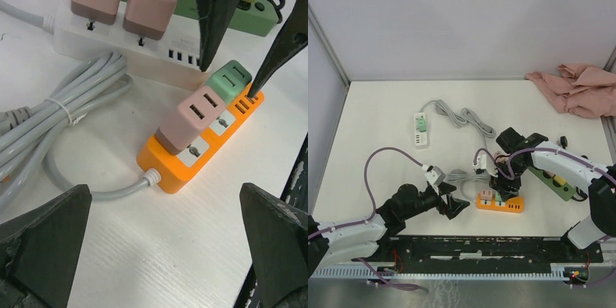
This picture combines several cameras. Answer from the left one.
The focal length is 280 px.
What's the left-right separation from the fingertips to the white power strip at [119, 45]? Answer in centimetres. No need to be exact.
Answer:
4 centimetres left
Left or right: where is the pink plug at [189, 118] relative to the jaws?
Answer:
right
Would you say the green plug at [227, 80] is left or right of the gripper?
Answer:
right
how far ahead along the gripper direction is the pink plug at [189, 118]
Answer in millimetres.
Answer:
60 millimetres
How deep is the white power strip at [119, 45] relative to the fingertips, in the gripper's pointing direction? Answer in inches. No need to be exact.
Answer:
6 inches
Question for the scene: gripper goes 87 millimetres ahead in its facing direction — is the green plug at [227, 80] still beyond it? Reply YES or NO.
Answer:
YES
